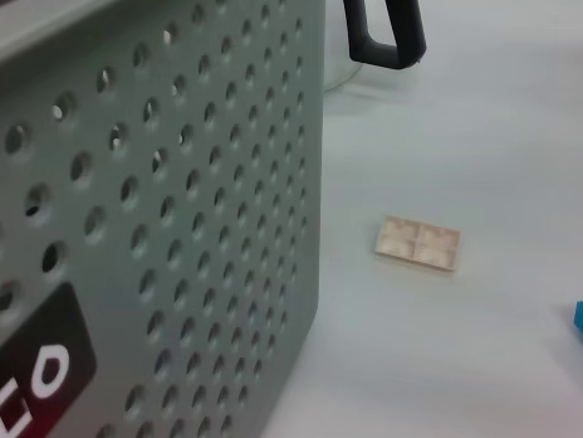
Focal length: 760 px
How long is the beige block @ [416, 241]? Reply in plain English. The longest measurement of the beige block @ [416, 241] is around 32 millimetres.
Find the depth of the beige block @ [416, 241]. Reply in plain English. Looking through the camera, the beige block @ [416, 241] is about 303 millimetres away.
